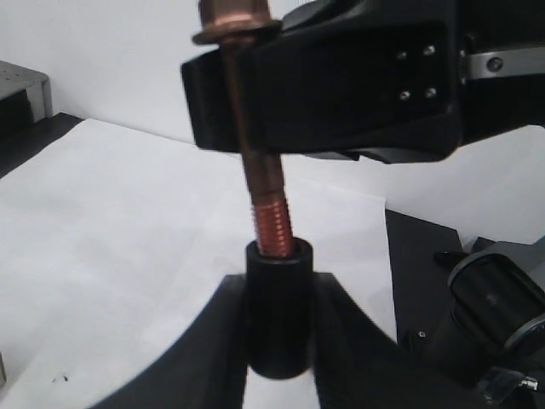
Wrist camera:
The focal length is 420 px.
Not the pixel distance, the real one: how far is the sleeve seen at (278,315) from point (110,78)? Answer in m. 0.759 meters
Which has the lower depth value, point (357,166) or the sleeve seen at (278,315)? the sleeve seen at (278,315)
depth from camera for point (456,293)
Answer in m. 0.455 meters
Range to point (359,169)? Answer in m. 0.771 meters
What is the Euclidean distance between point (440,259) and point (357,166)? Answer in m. 0.211 meters
